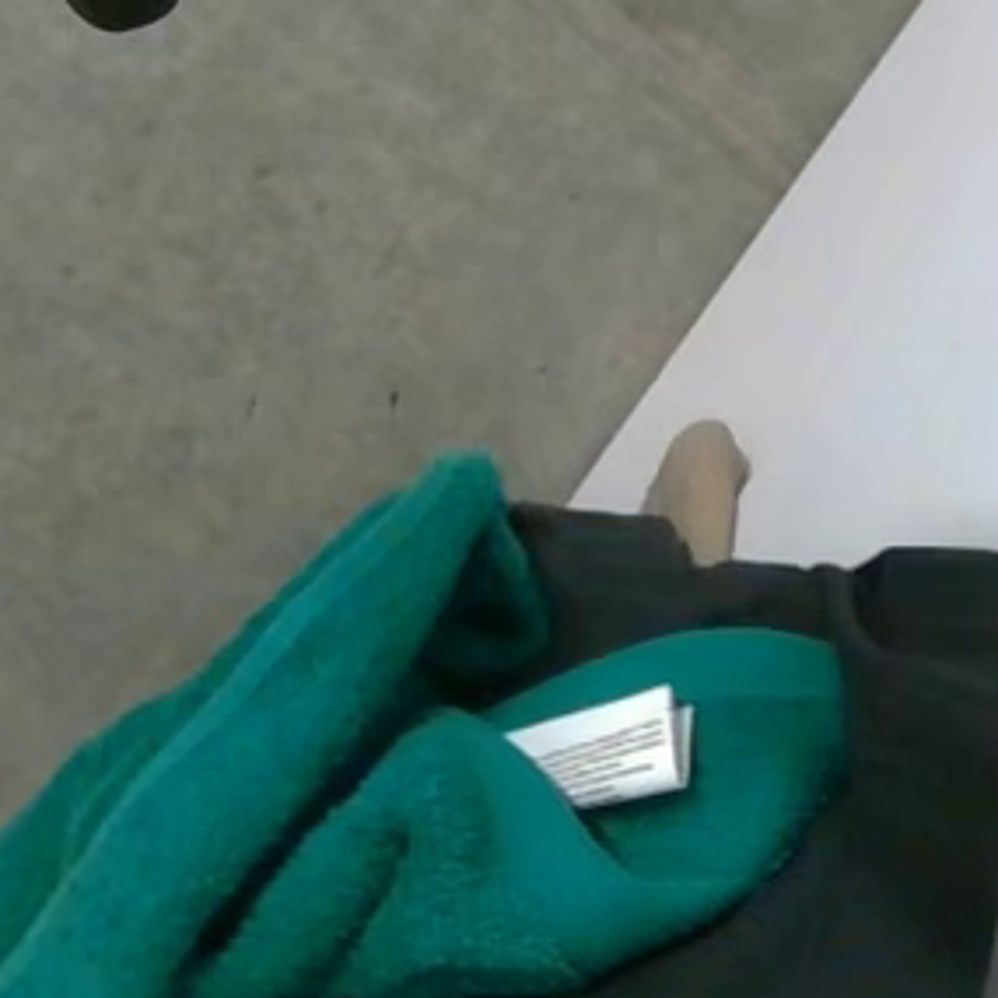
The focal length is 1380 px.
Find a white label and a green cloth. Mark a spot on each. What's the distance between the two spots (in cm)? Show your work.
White label: pixel (628, 751), depth: about 31.5 cm
Green cloth: pixel (292, 831), depth: about 29.9 cm
Gap across the image: about 7.4 cm
Depth gap = 31.5 - 29.9 = 1.6 cm
Distance = sqrt(gap across the image^2 + depth gap^2) = sqrt(7.4^2 + 1.6^2) = 7.6 cm
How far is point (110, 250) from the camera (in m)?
0.611
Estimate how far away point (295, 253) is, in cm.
63.6
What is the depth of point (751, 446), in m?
0.543
